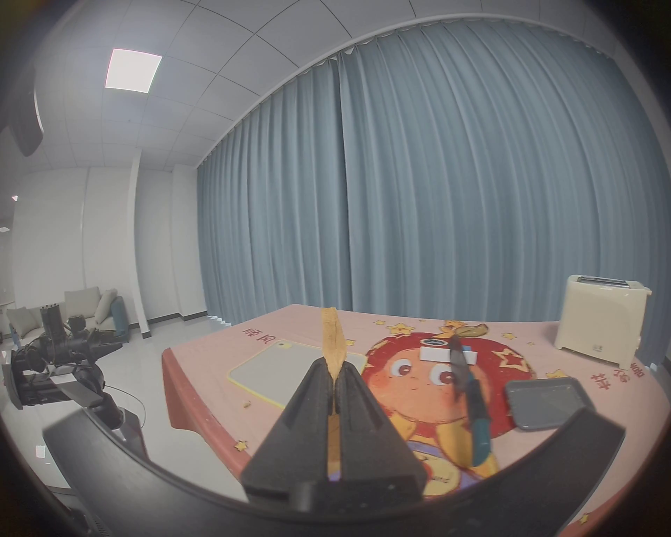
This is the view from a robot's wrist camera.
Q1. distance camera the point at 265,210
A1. I'd say 1.646m.

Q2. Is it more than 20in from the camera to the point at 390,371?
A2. no

